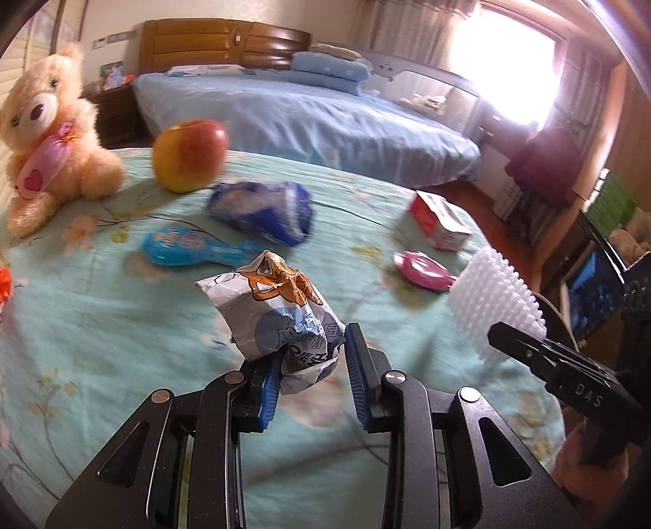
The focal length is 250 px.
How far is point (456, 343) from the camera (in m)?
0.184
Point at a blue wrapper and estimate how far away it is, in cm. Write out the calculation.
Position in the image: (259, 208)
Opposite edges: (253, 232), (271, 184)
Apparent span = √((271 - 253)² + (232 - 184)²) = 51 px
Real span ≈ 4.4 cm
Depth = focal length · real span / apparent span = 250 · 4.4 / 51 = 21.6 cm
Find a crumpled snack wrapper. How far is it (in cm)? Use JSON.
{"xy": [276, 312], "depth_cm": 8.4}
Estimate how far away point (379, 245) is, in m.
0.256
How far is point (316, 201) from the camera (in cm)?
28.9
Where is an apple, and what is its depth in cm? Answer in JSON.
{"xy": [189, 154], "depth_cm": 21.4}
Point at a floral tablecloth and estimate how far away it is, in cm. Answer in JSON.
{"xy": [101, 326], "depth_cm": 12.7}
